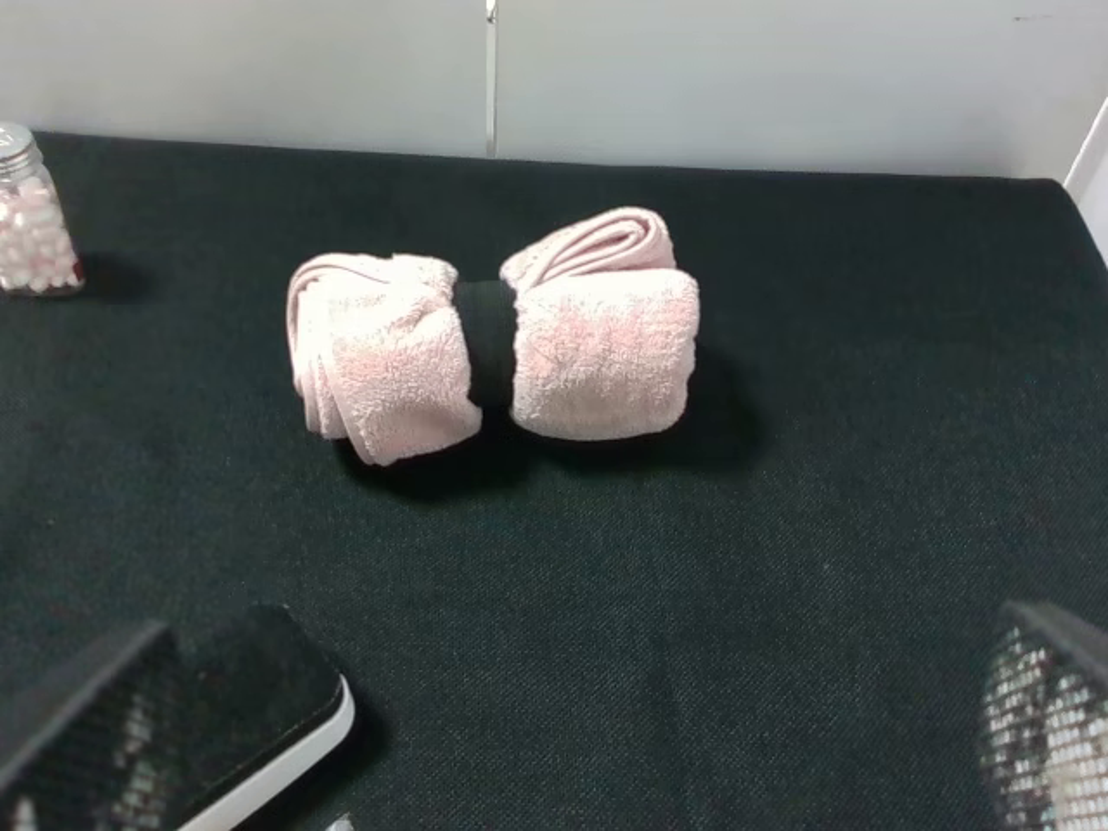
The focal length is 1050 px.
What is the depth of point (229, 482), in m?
0.47
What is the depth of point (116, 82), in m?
0.64
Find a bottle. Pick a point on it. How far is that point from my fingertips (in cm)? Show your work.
Where the fingertips would meet: pixel (578, 680), depth: about 12.0 cm
Bottle: pixel (30, 215), depth: about 51.9 cm
Ahead = object depth - fingertip depth = 51.9 - 12.0 = 39.9 cm
Right of the fingertips: about -25.9 cm
Down from the fingertips: about -12.8 cm
Total distance = sqrt(ahead^2 + right^2 + down^2) = sqrt(39.9^2 + (-25.9)^2 + (-12.8)^2) = 49.3 cm
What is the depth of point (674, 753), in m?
0.40
